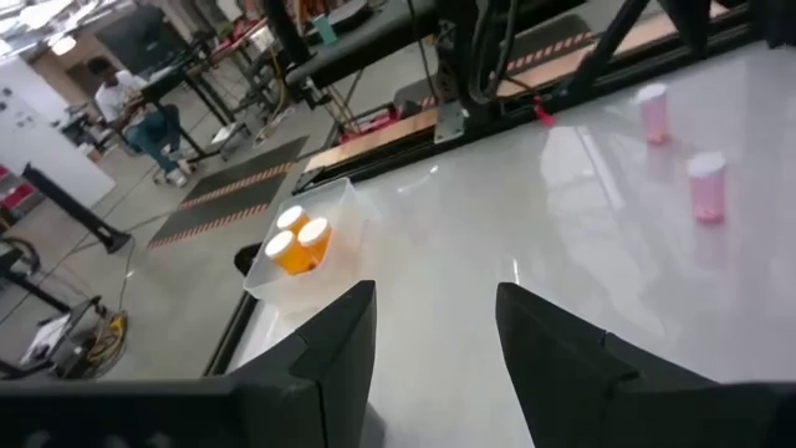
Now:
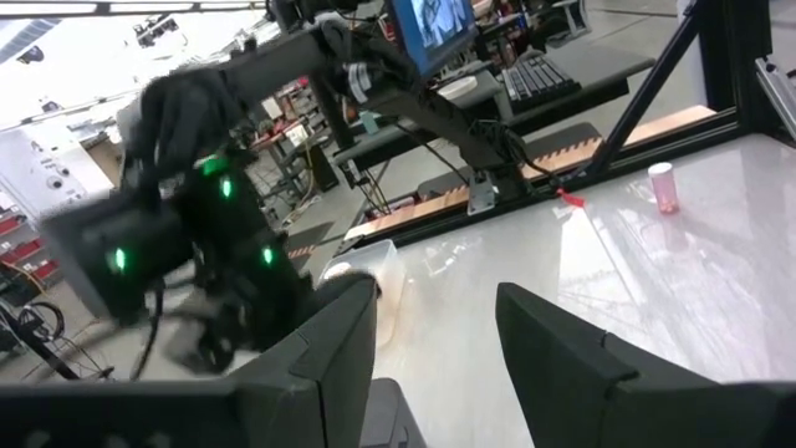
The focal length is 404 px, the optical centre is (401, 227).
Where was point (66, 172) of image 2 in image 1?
[8, 92]
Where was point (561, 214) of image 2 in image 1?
[539, 140]
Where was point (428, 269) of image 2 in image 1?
[394, 206]
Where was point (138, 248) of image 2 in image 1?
moved
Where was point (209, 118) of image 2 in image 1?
moved
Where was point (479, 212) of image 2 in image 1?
[447, 140]
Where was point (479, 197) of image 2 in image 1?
[447, 121]
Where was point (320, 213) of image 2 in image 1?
[294, 126]
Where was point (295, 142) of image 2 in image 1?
[260, 47]
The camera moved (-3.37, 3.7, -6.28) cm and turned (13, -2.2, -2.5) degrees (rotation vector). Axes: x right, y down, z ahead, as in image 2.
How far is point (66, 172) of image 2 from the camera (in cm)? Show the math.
Match in image 1: (8, 92)
Lens distortion: small
Corrected for the turn = (8, 92) rotated by (-13, 2.2, 2.5) degrees = (59, 176)
Disparity in x = 59 - 66 = -7 px, too small to triangulate
Depth ≈ 396.5 cm
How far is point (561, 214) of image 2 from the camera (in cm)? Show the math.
Match in image 1: (539, 140)
Lens distortion: small
Corrected for the turn = (539, 140) rotated by (-13, 2.2, 2.5) degrees = (555, 239)
Disparity in y = 239 - 214 = 25 px
Pixels from centre = 239 - 227 = 12 px
Depth = (focal length * move down - pixels from centre * move ahead) / disparity = (404 * 3.7 - 12 * (-6.28)) / 25 = (1494.8 - (-75.36)) / 25 = 1570.16 / 25 = 62.8 cm
